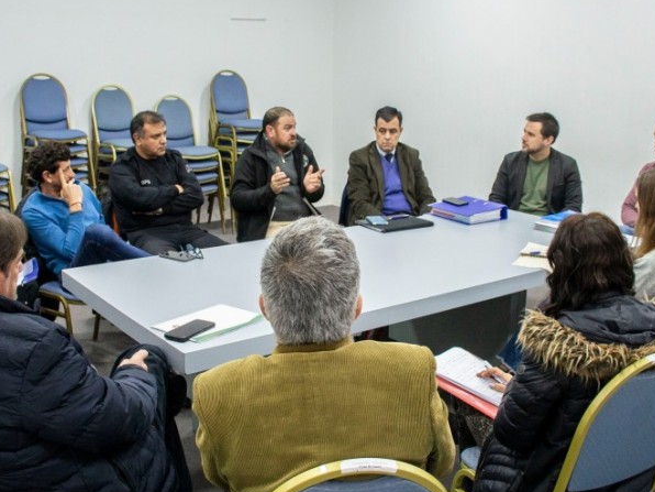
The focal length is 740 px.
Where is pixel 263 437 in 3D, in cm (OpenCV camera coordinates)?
(-12, 34, 133)

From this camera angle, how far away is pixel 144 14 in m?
6.35

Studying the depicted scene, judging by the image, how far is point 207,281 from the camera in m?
2.63

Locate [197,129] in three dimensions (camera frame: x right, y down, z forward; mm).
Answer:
(-1193, -1066, 6777)

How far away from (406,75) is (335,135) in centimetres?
120

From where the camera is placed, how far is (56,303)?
3.45 metres

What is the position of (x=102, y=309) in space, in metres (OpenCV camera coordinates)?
(-0.74, 0.21, 2.42)

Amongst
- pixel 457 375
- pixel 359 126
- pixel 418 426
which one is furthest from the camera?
pixel 359 126

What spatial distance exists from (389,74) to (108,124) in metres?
2.56

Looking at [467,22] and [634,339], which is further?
[467,22]

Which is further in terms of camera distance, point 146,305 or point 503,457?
point 146,305

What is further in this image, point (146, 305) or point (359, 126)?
point (359, 126)

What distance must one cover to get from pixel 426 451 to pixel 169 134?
541 centimetres

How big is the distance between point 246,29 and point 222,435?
6.06 m

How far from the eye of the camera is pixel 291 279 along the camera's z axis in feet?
4.59

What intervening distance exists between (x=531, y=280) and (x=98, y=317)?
2.21 meters

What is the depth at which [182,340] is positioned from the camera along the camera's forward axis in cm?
207

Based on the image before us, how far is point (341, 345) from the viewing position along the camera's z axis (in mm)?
1419

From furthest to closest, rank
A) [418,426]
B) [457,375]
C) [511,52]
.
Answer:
[511,52] > [457,375] > [418,426]

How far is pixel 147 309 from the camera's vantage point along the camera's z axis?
2.32 metres

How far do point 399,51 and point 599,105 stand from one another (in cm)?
208

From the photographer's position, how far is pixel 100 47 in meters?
6.20

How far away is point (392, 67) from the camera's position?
6810 millimetres
